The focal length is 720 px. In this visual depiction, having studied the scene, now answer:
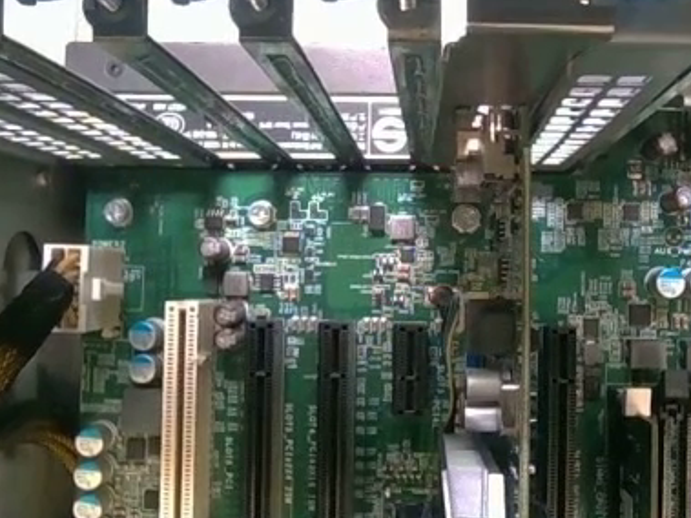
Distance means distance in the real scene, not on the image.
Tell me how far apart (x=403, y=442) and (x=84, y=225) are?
11.4 centimetres

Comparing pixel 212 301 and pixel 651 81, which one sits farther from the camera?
pixel 212 301

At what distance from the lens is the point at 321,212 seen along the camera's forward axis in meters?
0.208

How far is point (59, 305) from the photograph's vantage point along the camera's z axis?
0.165 metres

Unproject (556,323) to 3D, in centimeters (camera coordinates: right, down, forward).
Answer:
(6.0, 1.8, 19.9)

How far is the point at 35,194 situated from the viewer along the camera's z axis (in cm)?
20.5

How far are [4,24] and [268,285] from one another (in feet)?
0.375

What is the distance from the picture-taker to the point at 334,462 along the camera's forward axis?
7.99 inches

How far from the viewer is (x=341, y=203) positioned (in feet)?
0.681

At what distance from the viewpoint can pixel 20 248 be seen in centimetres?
19.9

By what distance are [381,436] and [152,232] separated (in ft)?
0.290

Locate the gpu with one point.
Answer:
[495,354]

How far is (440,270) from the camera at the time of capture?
0.203m

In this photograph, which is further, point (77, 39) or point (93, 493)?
point (93, 493)

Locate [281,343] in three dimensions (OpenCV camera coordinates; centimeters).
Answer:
(-1.8, 2.4, 20.6)

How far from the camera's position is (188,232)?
0.213 metres

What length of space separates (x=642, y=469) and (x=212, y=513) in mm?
118

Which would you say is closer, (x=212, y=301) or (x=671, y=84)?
(x=671, y=84)
